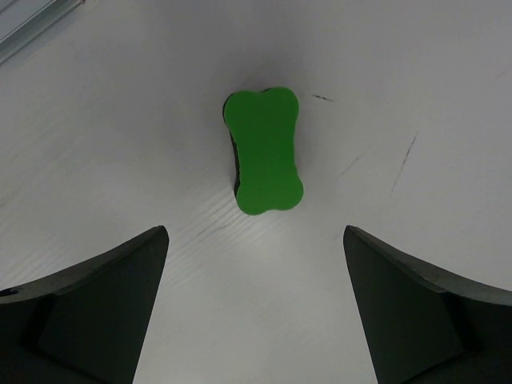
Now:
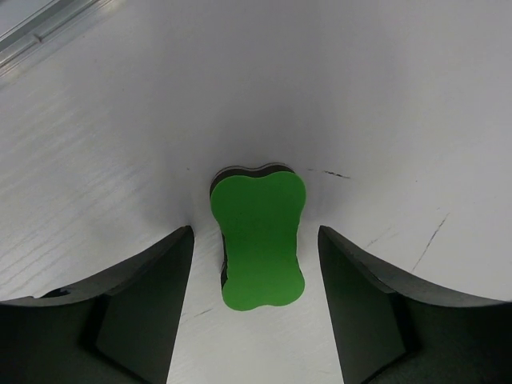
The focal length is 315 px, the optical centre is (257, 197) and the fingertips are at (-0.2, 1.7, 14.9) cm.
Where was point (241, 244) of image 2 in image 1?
[250, 151]
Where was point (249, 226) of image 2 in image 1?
[254, 132]
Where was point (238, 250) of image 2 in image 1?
[248, 156]
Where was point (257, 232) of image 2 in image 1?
[261, 138]
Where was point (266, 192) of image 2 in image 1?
[267, 104]
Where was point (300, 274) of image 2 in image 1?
[299, 180]
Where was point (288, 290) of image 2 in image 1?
[290, 194]
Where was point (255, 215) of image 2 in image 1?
[259, 124]
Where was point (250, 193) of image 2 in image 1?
[254, 105]
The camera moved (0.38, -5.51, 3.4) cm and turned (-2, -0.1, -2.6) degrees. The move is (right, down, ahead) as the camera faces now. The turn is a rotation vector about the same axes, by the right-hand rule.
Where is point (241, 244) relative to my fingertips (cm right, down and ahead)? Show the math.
Same point in image 1: (250, 151)
Lens distortion: small
Corrected for the turn = (250, 151) rotated by (2, 0.1, 2.6) degrees = (253, 139)
Disparity in y = 139 - 244 = -105 px
Pixels from centre = 139 - 197 = -58 px
Depth = (focal length × move down - pixels from centre × move ahead) / disparity = (315 × (-5.51) - (-58) × 3.4) / (-105) = (-1735.65 - (-197.2)) / (-105) = -1538.45 / (-105) = 14.7 cm
Right of the camera = (x - centre x) × depth / focal length = (241 - 257) × 14.7 / 315 = -0.7 cm
Down from the camera = (y - centre y) × depth / focal length = (244 - 197) × 14.7 / 315 = 2.2 cm
From the fingertips = (right, down, depth) - fingertips = (-0.7, 2.2, 14.7) - (-0.2, 1.7, 14.9) = (-0.5, 0.5, -0.2) cm
Would the fingertips close on that exact spot? yes
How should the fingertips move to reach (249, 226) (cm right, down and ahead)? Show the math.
Same point in image 1: (254, 132)
Lens distortion: small
Corrected for the turn = (254, 132) rotated by (2, 0.1, 2.6) degrees = (258, 120)
Disparity in y = 120 - 226 = -106 px
Pixels from centre = 120 - 197 = -77 px
Depth = (focal length × move down - pixels from centre × move ahead) / disparity = (315 × (-5.51) - (-77) × 3.4) / (-106) = (-1735.65 - (-261.8)) / (-106) = -1473.85 / (-106) = 13.9 cm
Right of the camera = (x - centre x) × depth / focal length = (249 - 257) × 13.9 / 315 = -0.4 cm
Down from the camera = (y - centre y) × depth / focal length = (226 - 197) × 13.9 / 315 = 1.3 cm
From the fingertips = (right, down, depth) - fingertips = (-0.4, 1.3, 13.9) - (-0.2, 1.7, 14.9) = (-0.2, -0.4, -1.0) cm
Would the fingertips close on that exact spot? maybe
